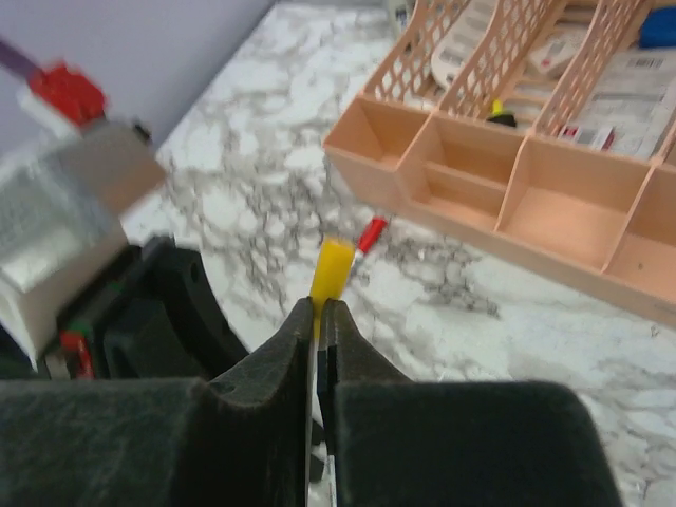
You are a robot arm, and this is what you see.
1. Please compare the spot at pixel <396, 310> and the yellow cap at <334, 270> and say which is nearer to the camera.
The nearer one is the yellow cap at <334, 270>.
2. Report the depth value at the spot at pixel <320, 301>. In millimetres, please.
Roughly 140 millimetres from the viewpoint.
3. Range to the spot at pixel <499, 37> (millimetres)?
Somewhere near 375 millimetres.
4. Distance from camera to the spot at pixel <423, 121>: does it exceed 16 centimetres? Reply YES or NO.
YES
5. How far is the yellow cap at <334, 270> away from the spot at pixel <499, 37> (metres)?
Around 0.344 metres, point to point.
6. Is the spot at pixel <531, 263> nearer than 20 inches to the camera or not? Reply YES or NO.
YES
